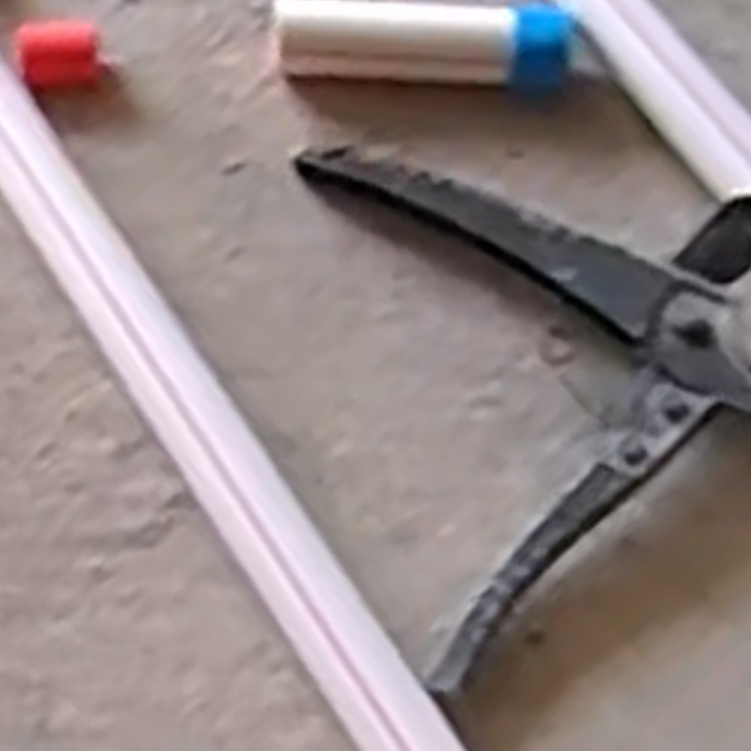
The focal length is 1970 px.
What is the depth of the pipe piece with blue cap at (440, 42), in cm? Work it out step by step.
Opposite edges: (272, 36), (575, 45)
True span ≈ 10.2 cm
Apparent span = √((575 - 272)² + (45 - 36)²) = 303 px
Distance = focal length · true span / apparent span = 1970 · 10.2 / 303 = 66.3 cm
